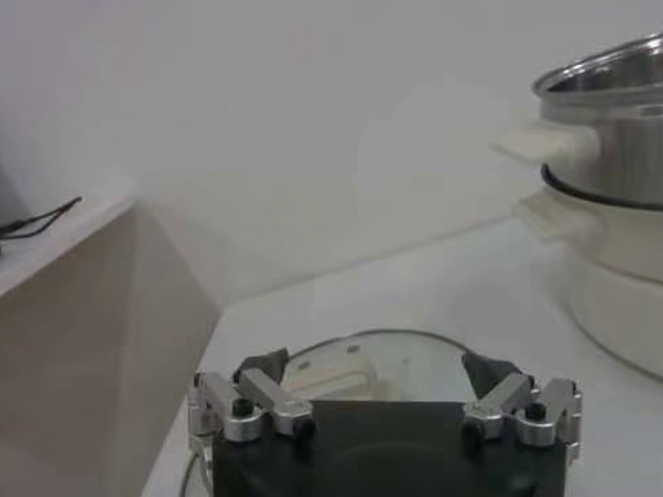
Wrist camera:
### How far is the spot at pixel (177, 170) from where the picture was taken?
[a] 0.376 m
[b] 0.643 m
[c] 0.220 m
[d] 0.128 m
b

### From where this photo was taken, how far away is the spot at pixel (211, 141)?
[a] 0.627 m
[b] 2.623 m
[c] 5.366 m
[d] 1.282 m
a

### How far into the scene is the spot at pixel (540, 22), counting from the camera?
[a] 2.205 m
[b] 0.552 m
[c] 1.103 m
[d] 4.408 m
b

### Estimate how far from the lens the spot at pixel (609, 462) is.
[a] 0.280 m
[b] 0.147 m
[c] 1.012 m
[d] 0.532 m
a

### How far does the spot at pixel (601, 255) sit from the spot at pixel (11, 269)?
[a] 0.241 m
[b] 0.511 m
b

